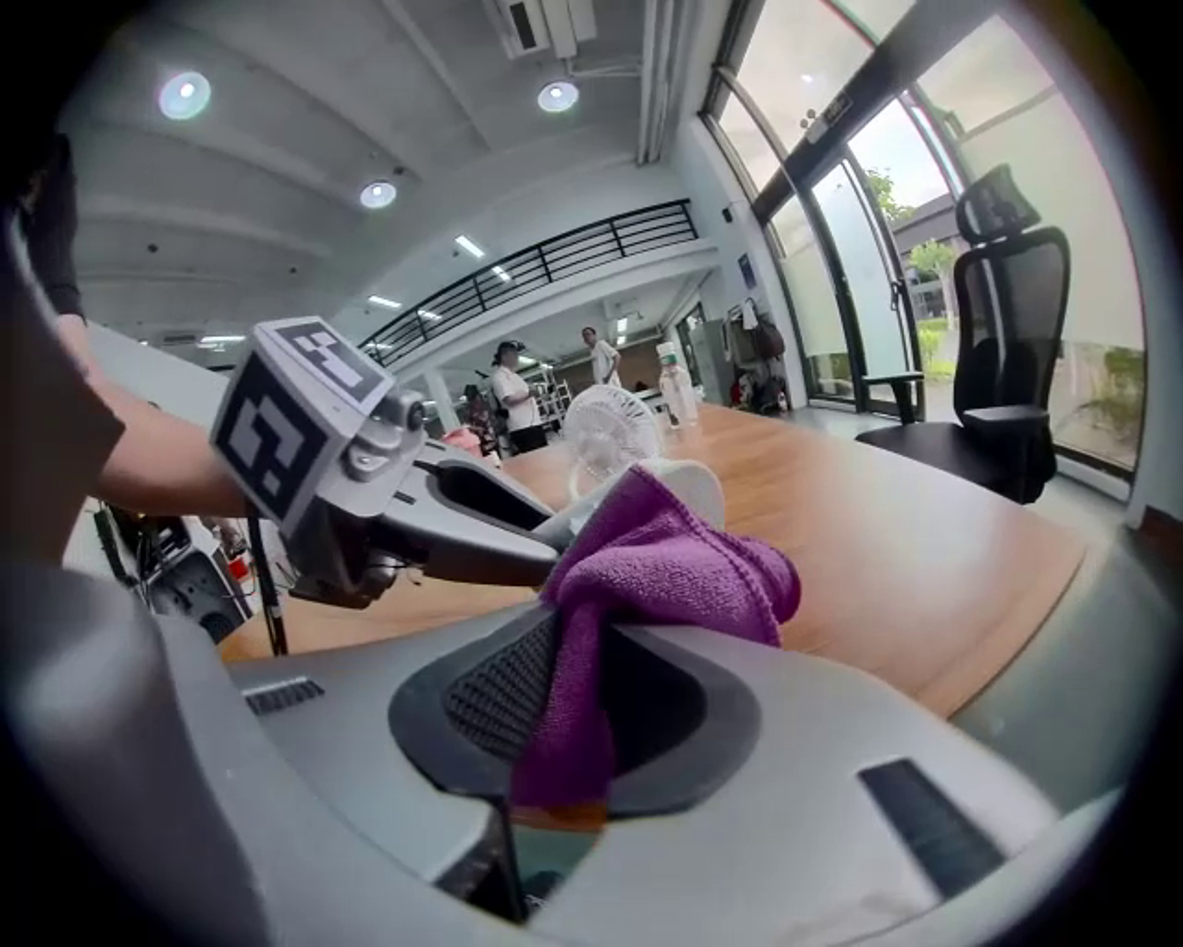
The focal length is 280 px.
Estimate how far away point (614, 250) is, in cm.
365.3
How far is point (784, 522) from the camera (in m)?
0.201
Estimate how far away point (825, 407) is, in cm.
270.3
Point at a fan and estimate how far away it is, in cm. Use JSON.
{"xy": [610, 430], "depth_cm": 34.5}
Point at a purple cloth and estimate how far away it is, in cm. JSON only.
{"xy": [642, 561], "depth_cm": 9.5}
